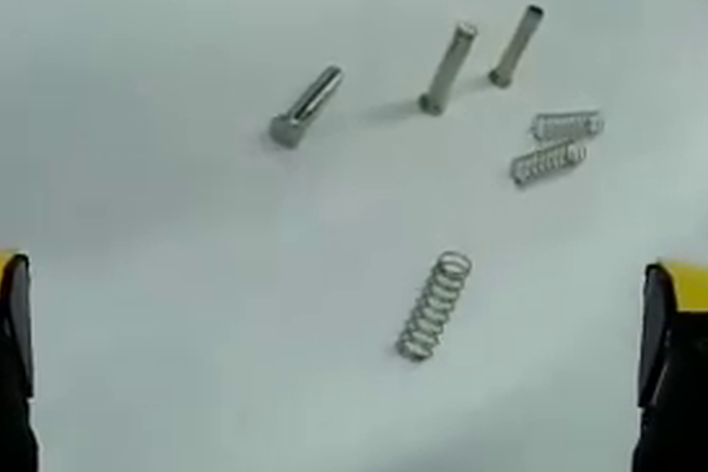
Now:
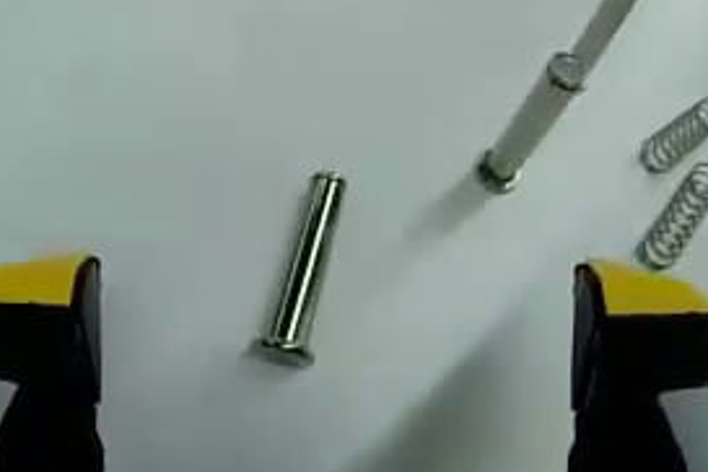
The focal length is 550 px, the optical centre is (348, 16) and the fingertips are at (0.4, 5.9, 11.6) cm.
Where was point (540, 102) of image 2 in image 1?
[452, 50]
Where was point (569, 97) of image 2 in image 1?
[470, 50]
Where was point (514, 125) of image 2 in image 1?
[440, 71]
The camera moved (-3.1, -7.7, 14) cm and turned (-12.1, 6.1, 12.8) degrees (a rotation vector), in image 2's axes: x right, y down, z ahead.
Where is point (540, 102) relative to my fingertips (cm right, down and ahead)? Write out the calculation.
In image 1: (452, 50)
Lens distortion: small
Corrected for the turn = (452, 50) rotated by (12.1, -6.1, -12.8) degrees = (385, -83)
Parallax in y = -83 - 102 = -185 px
Pixels from centre = -83 - 16 = -99 px
Depth = (focal length * move down - pixels from centre * move ahead) / parallax = (550 * (-7.7) - (-99) * 14) / (-185) = (-4235 - (-1386)) / (-185) = -2849 / (-185) = 15.4 cm
Right of the camera: about 5.7 cm
Down from the camera: about 2.5 cm
Offset = (right, down, depth) - fingertips = (5.7, 2.5, 15.4) - (0.4, 5.9, 11.6) = (5.3, -3.4, 3.8) cm
Between the fingers? no
